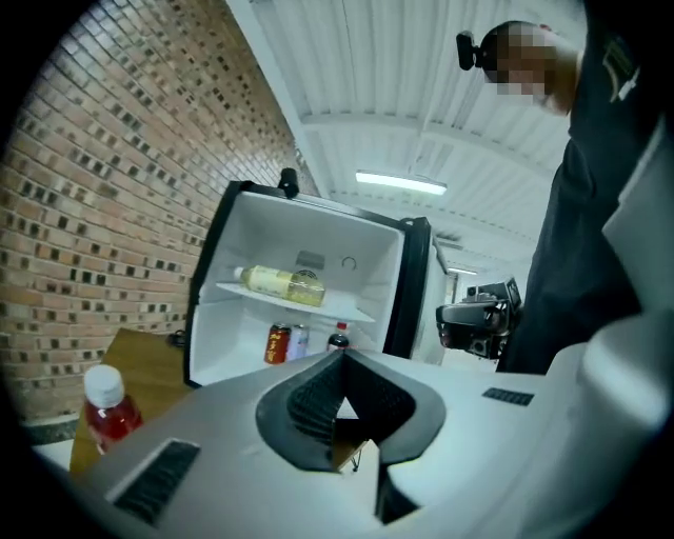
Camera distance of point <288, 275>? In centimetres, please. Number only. 36.2
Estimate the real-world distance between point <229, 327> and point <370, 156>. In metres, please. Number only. 2.268
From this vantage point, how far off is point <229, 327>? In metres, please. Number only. 0.378
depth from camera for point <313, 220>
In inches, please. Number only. 14.1
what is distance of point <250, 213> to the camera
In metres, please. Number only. 0.344
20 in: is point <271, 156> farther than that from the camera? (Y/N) Y.
